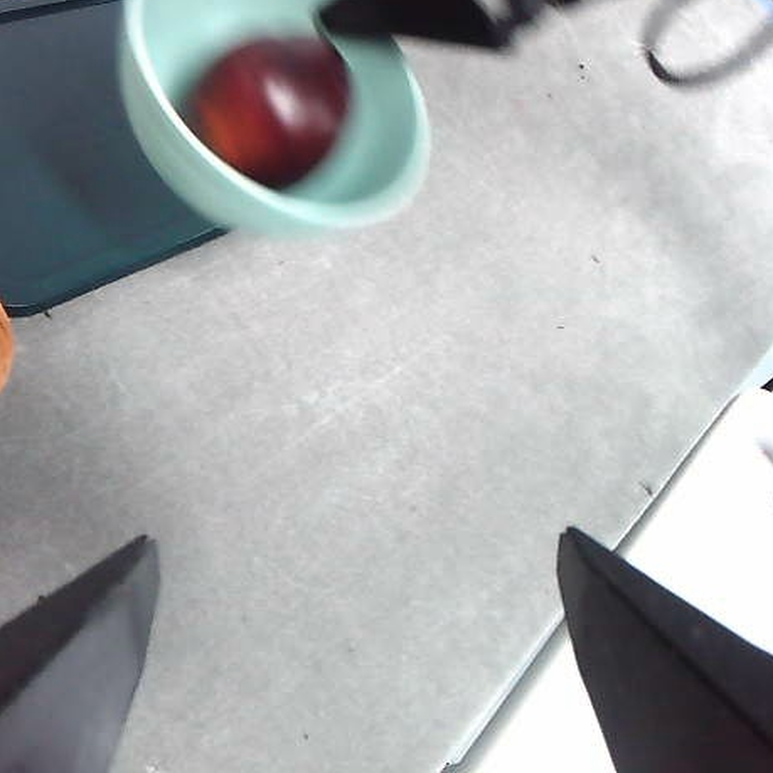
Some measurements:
1. Compared with the jaws, is the plum on the left or the right?
Left
2. How far are the gripper fingertips from the bowl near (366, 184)?
Approx. 9.4 inches
3. What is the forward (approach-axis) distance from the jaw tips to the plum?
Approx. 9.3 inches
4. how much up/down does the arm need to go, in the gripper frame, to face the plum straight on
2.5 inches up
